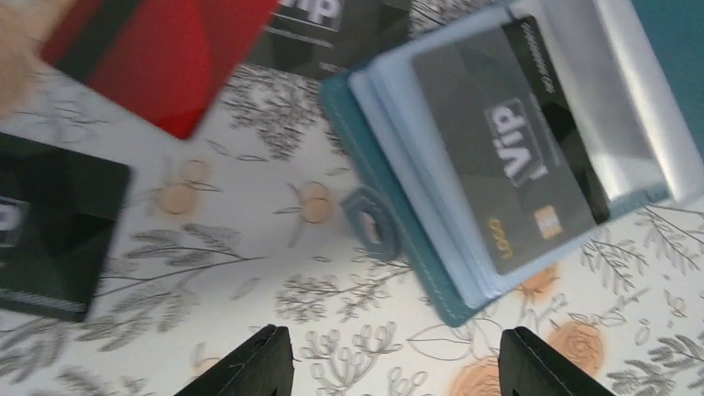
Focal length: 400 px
To stop the black VIP card at pixel (487,77) from being pushed sideways into the red card at pixel (152,43), which side of the black VIP card at pixel (487,77) should a stopper go on, right or left, as the camera sees it?
a: right
b: left
b
If you're looking at the red card at pixel (152,43) in the image and want to look at the black VIP card at pixel (487,77) next, which way do you shift your gaze, right or left?
a: right
b: left
a
